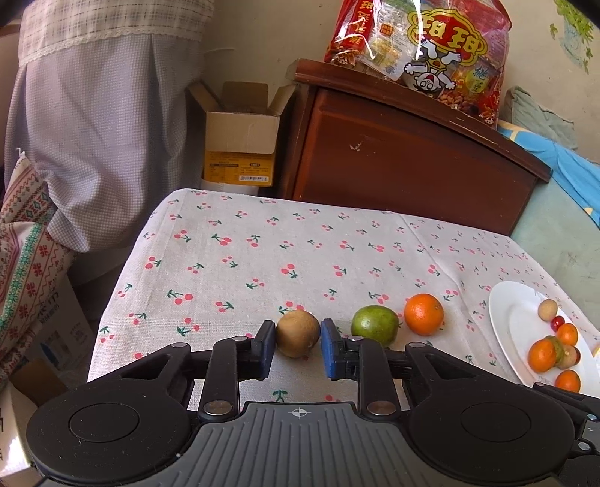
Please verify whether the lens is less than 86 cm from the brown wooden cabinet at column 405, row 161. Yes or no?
yes
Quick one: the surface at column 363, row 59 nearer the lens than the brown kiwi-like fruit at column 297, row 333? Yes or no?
no
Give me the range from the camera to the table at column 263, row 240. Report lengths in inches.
10 in
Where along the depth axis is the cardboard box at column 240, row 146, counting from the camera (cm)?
44 cm
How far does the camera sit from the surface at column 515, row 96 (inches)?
19 in
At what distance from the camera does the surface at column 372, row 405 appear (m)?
0.06 m
